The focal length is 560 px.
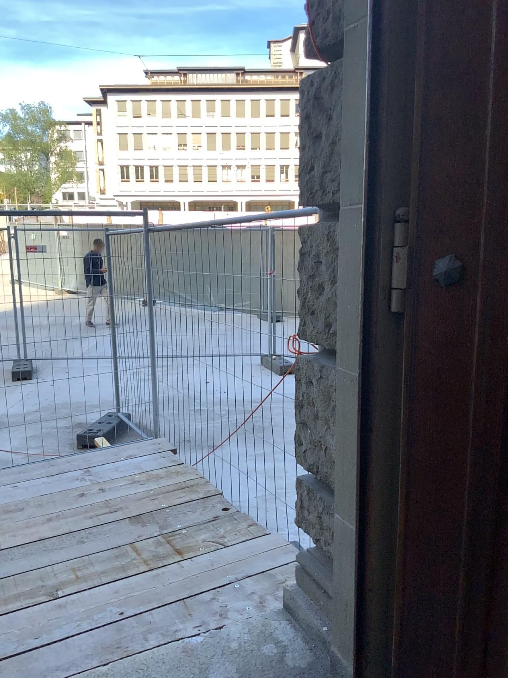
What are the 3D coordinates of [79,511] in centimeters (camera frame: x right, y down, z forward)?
(-101, 104, 326)

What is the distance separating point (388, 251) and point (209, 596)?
74.3 inches

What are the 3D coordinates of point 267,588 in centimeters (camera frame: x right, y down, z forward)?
(6, 116, 255)

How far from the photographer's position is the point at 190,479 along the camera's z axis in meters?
3.64

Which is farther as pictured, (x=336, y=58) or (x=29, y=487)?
(x=29, y=487)

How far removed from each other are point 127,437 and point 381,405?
359 centimetres

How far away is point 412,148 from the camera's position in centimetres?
119

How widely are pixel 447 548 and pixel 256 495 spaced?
118 inches

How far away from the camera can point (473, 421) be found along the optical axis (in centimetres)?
118

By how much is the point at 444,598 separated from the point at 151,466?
9.61ft

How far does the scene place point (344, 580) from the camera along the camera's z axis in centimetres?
189

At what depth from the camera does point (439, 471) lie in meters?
1.24

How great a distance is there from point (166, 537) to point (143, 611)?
23.6 inches

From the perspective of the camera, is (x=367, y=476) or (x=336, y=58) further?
(x=336, y=58)

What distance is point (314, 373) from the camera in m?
2.08

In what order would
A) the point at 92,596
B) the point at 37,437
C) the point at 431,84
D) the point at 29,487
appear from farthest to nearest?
the point at 37,437
the point at 29,487
the point at 92,596
the point at 431,84

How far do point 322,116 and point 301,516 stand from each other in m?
1.49

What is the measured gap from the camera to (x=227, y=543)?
2941 millimetres

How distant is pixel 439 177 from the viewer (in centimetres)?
116

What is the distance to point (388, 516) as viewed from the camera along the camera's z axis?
1.37m

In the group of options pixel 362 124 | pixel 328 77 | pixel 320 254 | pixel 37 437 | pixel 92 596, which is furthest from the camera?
pixel 37 437

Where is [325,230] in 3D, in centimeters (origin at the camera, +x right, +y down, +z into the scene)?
(25, -35, 193)

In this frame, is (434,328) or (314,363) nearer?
(434,328)
